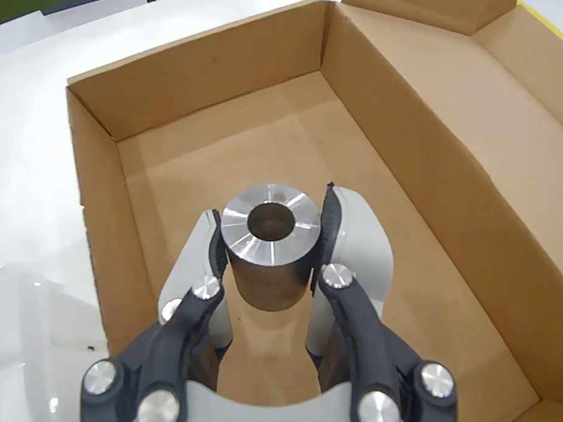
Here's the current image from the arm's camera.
the small metal bushing at 276,281 camera range: 0.112 m
the small metal bushing at 276,281 width: 0.032 m
the small metal bushing at 276,281 length: 0.056 m
